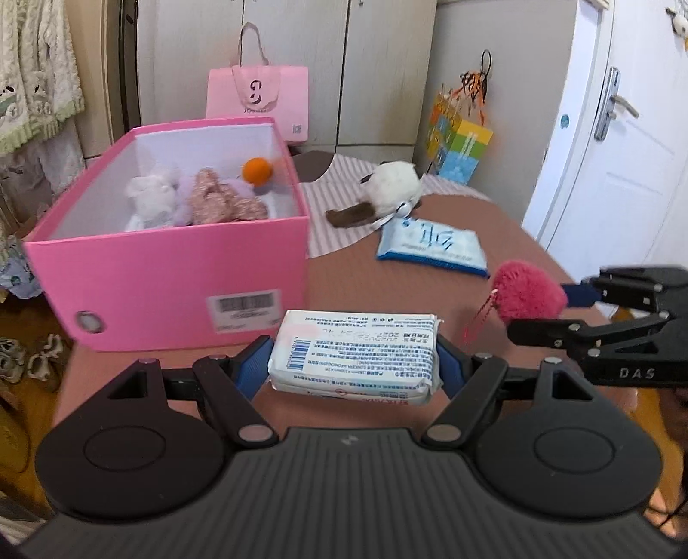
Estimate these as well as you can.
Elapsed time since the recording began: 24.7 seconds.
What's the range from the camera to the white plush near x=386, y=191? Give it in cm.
38.2cm.
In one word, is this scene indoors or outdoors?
Indoors
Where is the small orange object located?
Inside the pink box
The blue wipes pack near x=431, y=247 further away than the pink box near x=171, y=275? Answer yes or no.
Yes.
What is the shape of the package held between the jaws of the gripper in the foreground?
The package is roughly rectangular.
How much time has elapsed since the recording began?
The elapsed time is 24.7 seconds.
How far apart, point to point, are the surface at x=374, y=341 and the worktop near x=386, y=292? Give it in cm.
17.8cm.
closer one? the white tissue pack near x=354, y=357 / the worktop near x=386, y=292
The white tissue pack.
